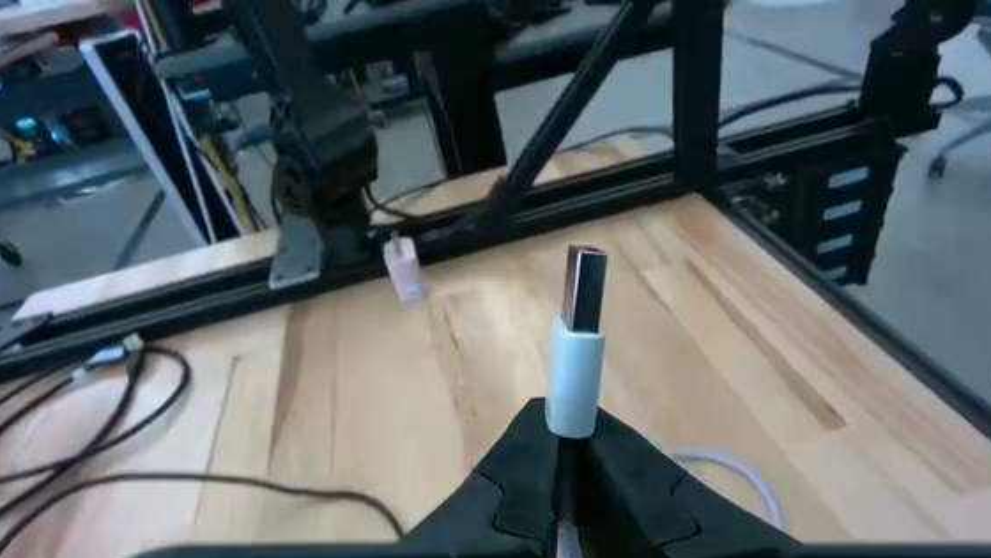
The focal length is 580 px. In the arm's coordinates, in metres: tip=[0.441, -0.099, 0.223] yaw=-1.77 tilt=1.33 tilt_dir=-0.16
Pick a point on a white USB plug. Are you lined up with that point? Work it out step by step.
White USB plug: at (576, 360)
Where the gripper would land if it went straight down: (564, 424)
Gap right in the picture ≈ 0.004 m
Gap up in the picture ≈ -0.009 m (as if seen from straight overhead; perspective puts the point's pixel above the landing spot)
Picture right, in the arm's axes = (cos(yaw), sin(yaw)) = (cos(-1.77), sin(-1.77)) = (-0.198, -0.980)
Picture up, in the arm's axes = (-sin(yaw), cos(yaw)) = (0.980, -0.198)
Move = gap right · picture right + gap up · picture up = 0.004 · (-0.198, -0.980) + (-0.009) · (0.980, -0.198) = (-0.010, -0.002) m
New position = tip + move = (0.441, -0.099) + (-0.010, -0.002) = (0.431, -0.101) m
Distance to move = √((-0.010)² + (-0.002)²) = 0.010 m
Lined up (within 0.02 m)? 0.010 < 0.02, so yes
